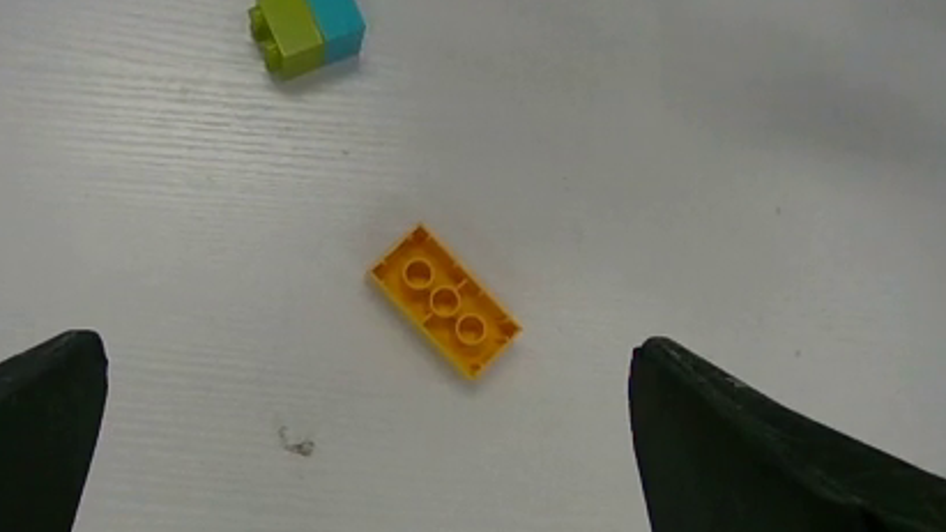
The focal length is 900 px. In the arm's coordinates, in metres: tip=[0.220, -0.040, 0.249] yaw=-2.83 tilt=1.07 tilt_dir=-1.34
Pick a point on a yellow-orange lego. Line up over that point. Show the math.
Yellow-orange lego: at (436, 293)
Where the gripper would land: (297, 391)
Gap right in the image ~ 0.056 m
Gap up in the image ~ 0.041 m
Image right, in the arm's axes = (cos(yaw), sin(yaw)) = (cos(-2.83), sin(-2.83)) = (-0.952, -0.307)
Image up, in the arm's axes = (-sin(yaw), cos(yaw)) = (0.307, -0.952)
Move = gap right * image right + gap up * image up = 0.056 * (-0.952, -0.307) + 0.041 * (0.307, -0.952) = (-0.041, -0.056) m
Target = tip + move = (0.220, -0.040) + (-0.041, -0.056) = (0.179, -0.096) m
Distance to move = sqrt((-0.041)**2 + (-0.056)**2) = 0.069 m
Lined up already (within 0.02 m)? 0.069 >= 0.02, so no
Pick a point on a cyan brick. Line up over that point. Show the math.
Cyan brick: at (334, 5)
Where the gripper would land: (297, 391)
Gap right in the image ~ 0.009 m
Gap up in the image ~ 0.160 m
Image right, in the arm's axes = (cos(yaw), sin(yaw)) = (cos(-2.83), sin(-2.83)) = (-0.952, -0.307)
Image up, in the arm's axes = (-sin(yaw), cos(yaw)) = (0.307, -0.952)
Move = gap right * image right + gap up * image up = 0.009 * (-0.952, -0.307) + 0.160 * (0.307, -0.952) = (0.041, -0.155) m
Target = tip + move = (0.220, -0.040) + (0.041, -0.155) = (0.261, -0.195) m
Distance to move = sqrt(0.041**2 + (-0.155)**2) = 0.160 m
Lined up already (within 0.02 m)? 0.160 >= 0.02, so no
